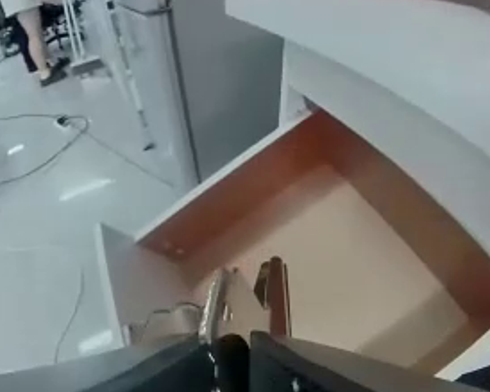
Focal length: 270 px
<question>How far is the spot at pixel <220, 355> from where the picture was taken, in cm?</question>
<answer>Around 9.8 cm</answer>
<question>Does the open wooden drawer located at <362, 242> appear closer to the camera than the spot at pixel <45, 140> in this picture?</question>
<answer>Yes</answer>
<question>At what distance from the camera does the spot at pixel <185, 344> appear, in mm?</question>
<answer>Around 93 mm</answer>
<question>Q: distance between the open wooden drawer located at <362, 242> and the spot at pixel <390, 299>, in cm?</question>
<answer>Around 7.4 cm</answer>
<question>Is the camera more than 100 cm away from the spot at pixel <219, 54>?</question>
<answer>No</answer>
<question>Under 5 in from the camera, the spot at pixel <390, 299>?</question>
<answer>No</answer>
